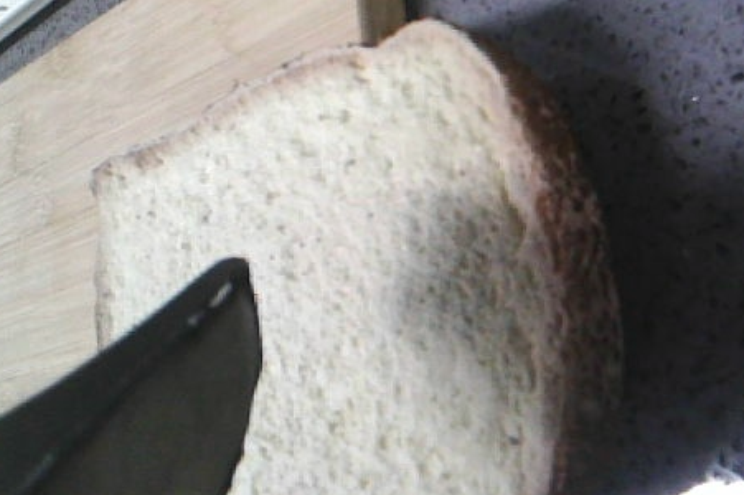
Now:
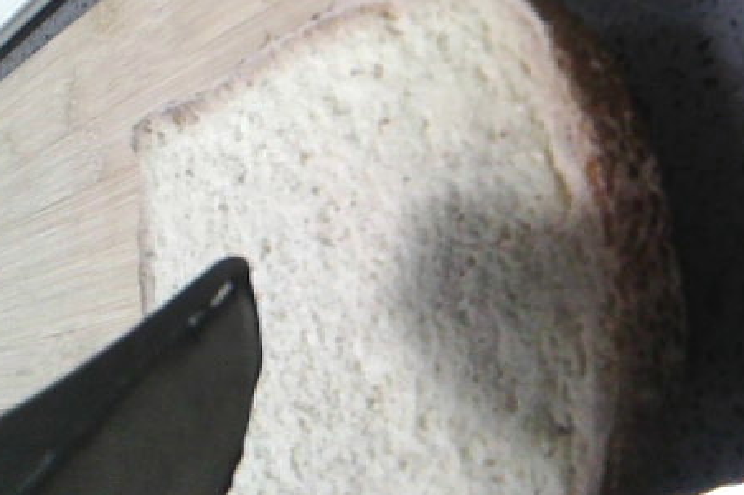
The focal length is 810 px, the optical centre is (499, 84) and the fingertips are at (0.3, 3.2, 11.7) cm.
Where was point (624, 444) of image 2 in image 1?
[569, 449]
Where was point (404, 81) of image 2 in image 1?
[370, 126]
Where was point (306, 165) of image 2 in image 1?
[271, 205]
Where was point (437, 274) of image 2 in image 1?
[399, 303]
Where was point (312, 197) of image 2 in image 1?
[278, 234]
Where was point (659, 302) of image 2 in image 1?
[599, 322]
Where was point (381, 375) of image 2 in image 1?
[343, 400]
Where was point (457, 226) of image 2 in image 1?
[418, 258]
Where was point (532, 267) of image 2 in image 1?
[487, 293]
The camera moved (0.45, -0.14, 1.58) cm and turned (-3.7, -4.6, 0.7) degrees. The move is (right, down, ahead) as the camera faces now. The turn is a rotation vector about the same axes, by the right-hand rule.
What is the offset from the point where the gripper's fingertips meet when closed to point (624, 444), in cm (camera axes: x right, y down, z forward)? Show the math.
In image 1: (569, 449)
Lens distortion: small
Without the rotation = (569, 449) rotated by (3.7, 4.6, -0.7) degrees = (636, 390)
Parallax in y = 390 - 444 = -54 px
Pixels from centre = 390 - 84 = 306 px
Depth = (focal length × move down - pixels from centre × move ahead) / parallax = (810 × (-0.14) - 306 × 1.58) / (-54) = (-113.4 - 483.48) / (-54) = -596.88 / (-54) = 11.1 cm
Right of the camera = (x - centre x) × depth / focal length = (624 - 499) × 11.1 / 810 = 1.7 cm
Down from the camera = (y - centre y) × depth / focal length = (444 - 84) × 11.1 / 810 = 4.9 cm
From the fingertips = (right, down, depth) - fingertips = (1.7, 4.9, 11.1) - (0.3, 3.2, 11.7) = (1.4, 1.7, -0.6) cm
Between the fingers? maybe
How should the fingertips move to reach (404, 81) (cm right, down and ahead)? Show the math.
In image 1: (370, 126)
Lens distortion: small
Without the rotation = (370, 126) rotated by (3.7, 4.6, -0.7) degrees = (436, 75)
Parallax in x = 436 - 404 = 32 px
Pixels from centre = 436 - 499 = -63 px
Depth = (focal length × move right - pixels from centre × move ahead) / parallax = (810 × 0.45 - (-63) × 1.58) / 32 = (364.5 - (-99.54)) / 32 = 464.04 / 32 = 14.5 cm
Right of the camera = (x - centre x) × depth / focal length = (404 - 499) × 14.5 / 810 = -1.7 cm
Down from the camera = (y - centre y) × depth / focal length = (81 - 84) × 14.5 / 810 = -0.1 cm
From the fingertips = (right, down, depth) - fingertips = (-1.7, -0.1, 14.5) - (0.3, 3.2, 11.7) = (-2.0, -3.3, 2.8) cm
Between the fingers? no
